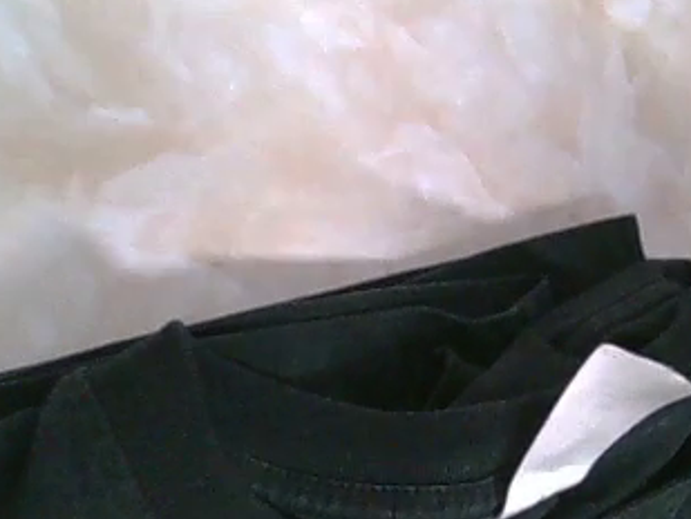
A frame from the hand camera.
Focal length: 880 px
Estimate depth: the surface at (394, 86). (Unit: mm)
Answer:
257
Estimate depth: the surface at (481, 231). (Unit: mm)
Answer:
261
Estimate depth: the surface at (358, 517). (Unit: mm)
Answer:
180
Estimate depth: the surface at (611, 403). (Unit: mm)
Answer:
198
Estimate depth: the surface at (450, 168). (Unit: mm)
Answer:
260
